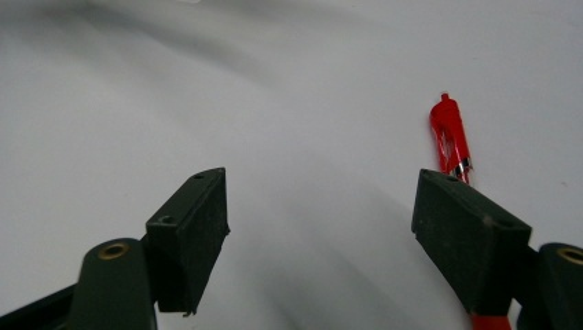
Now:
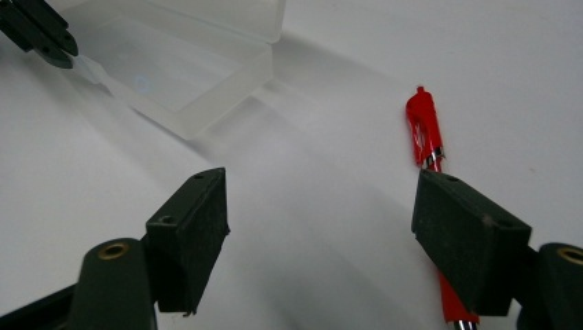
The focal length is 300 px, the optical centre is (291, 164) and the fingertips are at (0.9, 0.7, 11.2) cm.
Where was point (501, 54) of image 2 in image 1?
[527, 60]
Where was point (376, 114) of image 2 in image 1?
[398, 122]
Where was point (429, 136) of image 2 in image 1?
[456, 146]
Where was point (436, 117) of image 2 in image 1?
[462, 126]
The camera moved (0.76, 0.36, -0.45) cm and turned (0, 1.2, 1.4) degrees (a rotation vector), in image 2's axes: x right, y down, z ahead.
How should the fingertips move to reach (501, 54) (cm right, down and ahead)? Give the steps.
Same point in image 1: (527, 60)
Lens distortion: small, but the shift is too small to rely on once the turn is undone
Depth by eye ≈ 21.3 cm
Right of the camera ≈ 15.1 cm
Down from the camera ≈ -7.9 cm
From the fingertips = (right, down, depth) − fingertips = (15.1, -7.9, 21.3) − (0.9, 0.7, 11.2) = (14.2, -8.6, 10.1) cm
Is that point where the fingertips would close? no
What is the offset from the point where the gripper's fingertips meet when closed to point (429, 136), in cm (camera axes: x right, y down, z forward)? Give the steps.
Same point in image 1: (456, 146)
Lens distortion: small
With the camera's turn undone = (456, 146) rotated by (0, -1.2, -1.4) degrees = (447, 142)
Disparity in x = 447 − 429 = 18 px
Pixels from centre = 447 − 291 = 156 px
Depth = (focal length × move right − pixels from centre × move ahead) ÷ disparity = (300 × 0.76 − 156 × (-0.45)) ÷ 18 = (228 − (-70.2)) ÷ 18 = 298.2 ÷ 18 = 16.6 cm
Right of the camera = (x − centre x) × depth ÷ focal length = (429 − 291) × 16.6 ÷ 300 = 7.6 cm
Down from the camera = (y − centre y) × depth ÷ focal length = (136 − 164) × 16.6 ÷ 300 = -1.5 cm
From the fingertips = (right, down, depth) − fingertips = (7.6, -1.5, 16.6) − (0.9, 0.7, 11.2) = (6.7, -2.2, 5.4) cm
Is that point where the fingertips would close? no
